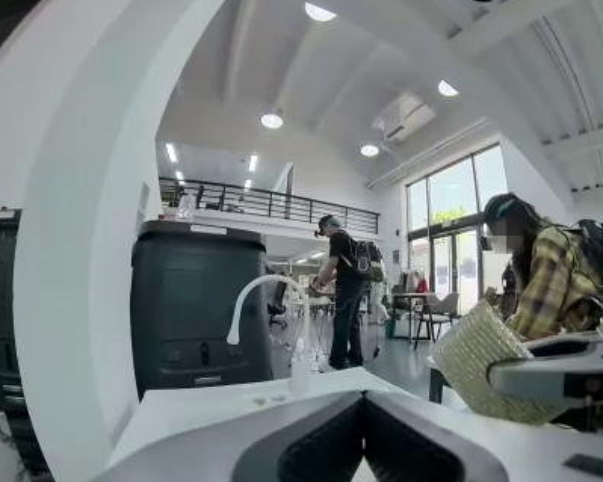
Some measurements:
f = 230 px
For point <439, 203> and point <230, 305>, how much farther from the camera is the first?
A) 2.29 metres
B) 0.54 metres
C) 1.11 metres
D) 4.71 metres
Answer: D
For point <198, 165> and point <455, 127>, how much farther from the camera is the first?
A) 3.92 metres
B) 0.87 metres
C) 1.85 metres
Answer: C
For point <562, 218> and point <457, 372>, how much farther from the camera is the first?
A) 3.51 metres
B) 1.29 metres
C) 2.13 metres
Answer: C
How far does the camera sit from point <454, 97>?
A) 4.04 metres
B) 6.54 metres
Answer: A
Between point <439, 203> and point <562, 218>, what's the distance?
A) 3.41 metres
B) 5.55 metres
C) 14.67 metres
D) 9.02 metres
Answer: A
